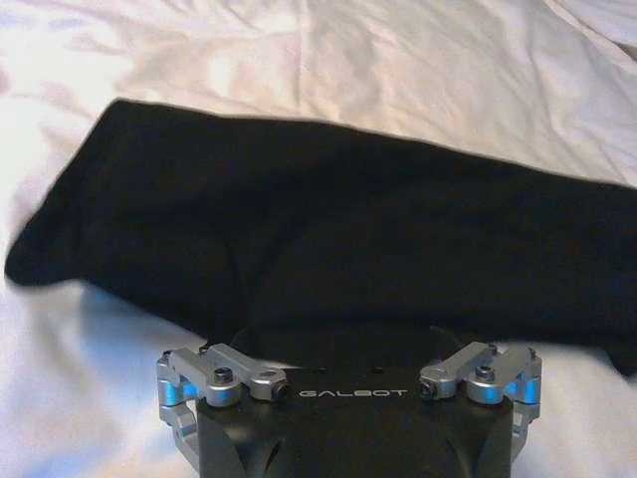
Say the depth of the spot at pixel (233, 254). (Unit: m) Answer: approximately 0.222 meters
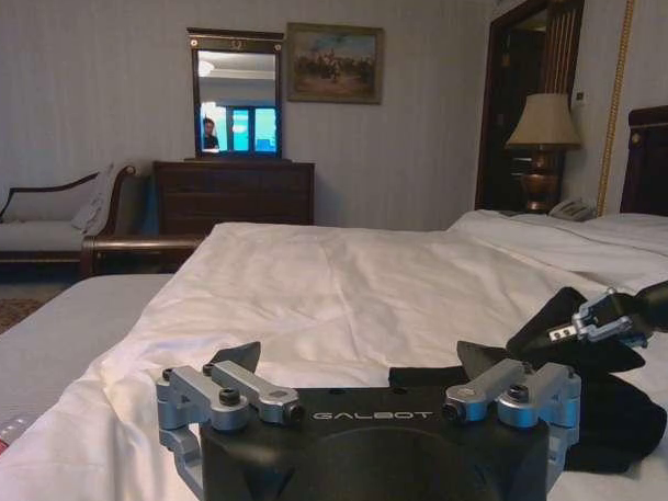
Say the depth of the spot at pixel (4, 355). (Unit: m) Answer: approximately 1.016 meters
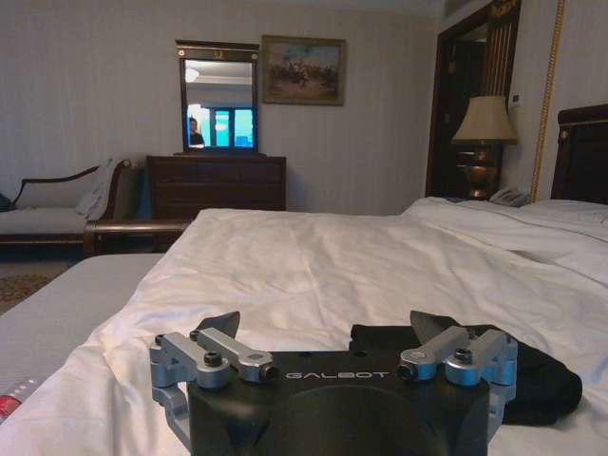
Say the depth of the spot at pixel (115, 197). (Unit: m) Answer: approximately 2.869 meters
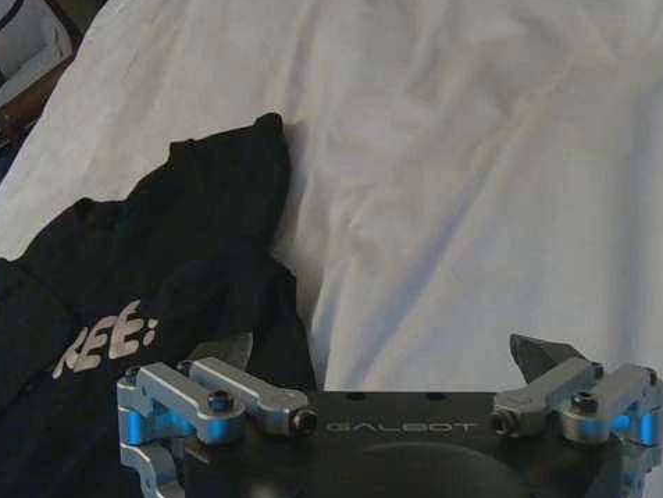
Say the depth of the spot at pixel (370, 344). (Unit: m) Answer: approximately 0.331 meters
